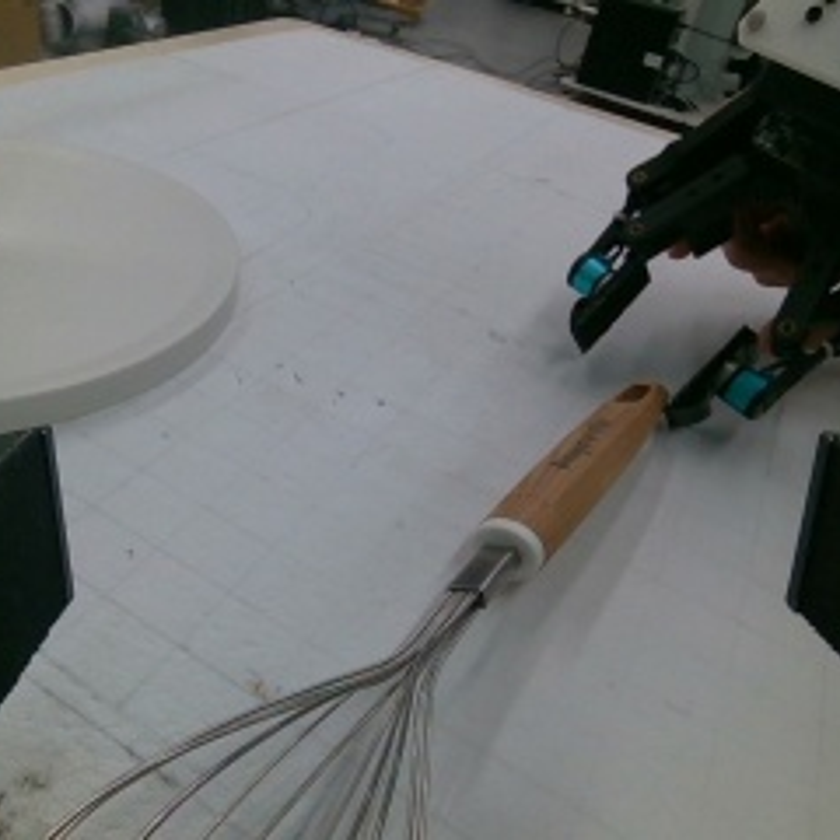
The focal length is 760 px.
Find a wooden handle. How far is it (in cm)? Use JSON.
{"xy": [540, 512], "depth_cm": 20.9}
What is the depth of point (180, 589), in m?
0.191
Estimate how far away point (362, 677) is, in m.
0.181
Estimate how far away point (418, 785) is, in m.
0.162
